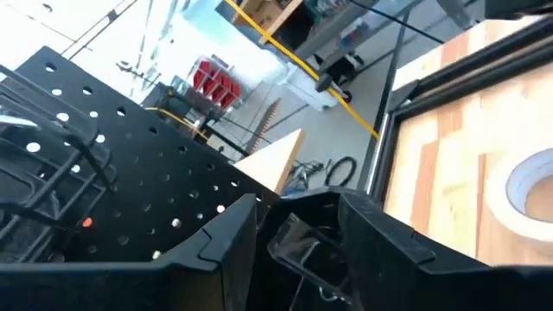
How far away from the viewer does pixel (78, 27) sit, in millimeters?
approx. 3142 mm
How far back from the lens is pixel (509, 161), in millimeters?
approx. 292 mm
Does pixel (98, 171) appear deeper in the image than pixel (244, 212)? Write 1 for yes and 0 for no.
1
